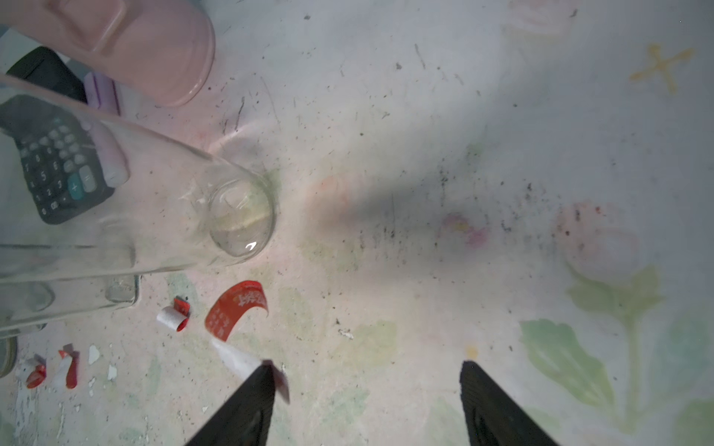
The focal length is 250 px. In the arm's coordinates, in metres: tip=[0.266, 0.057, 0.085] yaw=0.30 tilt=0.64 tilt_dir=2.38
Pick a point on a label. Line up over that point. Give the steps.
Label: pixel (237, 309)
Where the gripper would land: (401, 322)
Error right in the picture ≈ -0.139 m
Error up in the picture ≈ -0.002 m
Picture right, in the arm's axes = (cos(yaw), sin(yaw)) = (cos(0.30), sin(0.30)) = (0.955, 0.296)
Picture up, in the arm's axes = (-sin(yaw), cos(yaw)) = (-0.296, 0.955)
Move = error right × picture right + error up × picture up = -0.139 × (0.955, 0.296) + (-0.002) × (-0.296, 0.955) = (-0.132, -0.043) m
Goal = tip + move = (0.266, 0.057) + (-0.132, -0.043) = (0.134, 0.014) m
Distance to move = √((-0.132)² + (-0.043)²) = 0.139 m
Lined up before moving (within 0.02 m)? 0.139 ≥ 0.02, so no
